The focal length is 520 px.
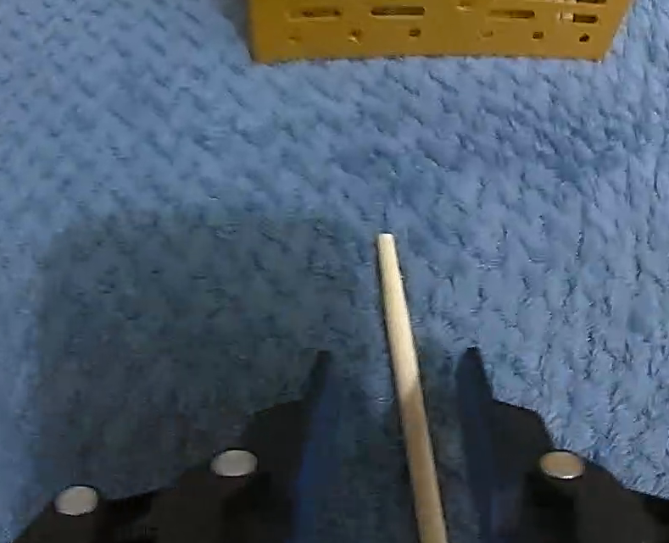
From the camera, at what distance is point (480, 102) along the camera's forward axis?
181mm

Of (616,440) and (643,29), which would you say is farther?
(643,29)

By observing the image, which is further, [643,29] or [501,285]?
[643,29]

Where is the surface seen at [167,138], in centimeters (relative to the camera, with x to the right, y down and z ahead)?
(-5.8, -4.5, 17.1)

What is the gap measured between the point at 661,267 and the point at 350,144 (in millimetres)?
114

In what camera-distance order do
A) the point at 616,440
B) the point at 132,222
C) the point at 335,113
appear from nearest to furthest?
the point at 616,440 < the point at 132,222 < the point at 335,113

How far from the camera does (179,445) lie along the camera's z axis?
0.13m

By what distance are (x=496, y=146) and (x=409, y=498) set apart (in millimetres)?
118

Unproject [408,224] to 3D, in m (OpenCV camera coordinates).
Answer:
(0.022, -0.014, 0.157)

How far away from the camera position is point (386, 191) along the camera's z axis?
0.16 m

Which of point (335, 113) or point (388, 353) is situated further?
point (335, 113)

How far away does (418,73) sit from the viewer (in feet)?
0.61

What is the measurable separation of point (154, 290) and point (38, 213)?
55mm

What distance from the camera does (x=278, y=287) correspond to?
0.15 m

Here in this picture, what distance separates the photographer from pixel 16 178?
0.537 feet

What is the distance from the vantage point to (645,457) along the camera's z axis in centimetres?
12.4

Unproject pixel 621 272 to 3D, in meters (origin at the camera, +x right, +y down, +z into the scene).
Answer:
(0.091, 0.001, 0.149)

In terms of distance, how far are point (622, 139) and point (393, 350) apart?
0.408 ft

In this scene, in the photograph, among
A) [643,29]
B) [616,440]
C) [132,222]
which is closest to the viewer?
[616,440]

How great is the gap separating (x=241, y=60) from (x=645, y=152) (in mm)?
161

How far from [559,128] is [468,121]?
35 mm

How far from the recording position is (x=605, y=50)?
190 millimetres

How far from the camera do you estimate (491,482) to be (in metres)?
0.08
